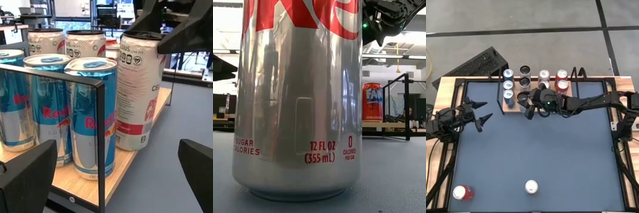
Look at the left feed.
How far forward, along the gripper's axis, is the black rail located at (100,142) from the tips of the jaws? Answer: 5.4 centimeters
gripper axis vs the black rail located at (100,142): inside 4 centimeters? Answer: Yes
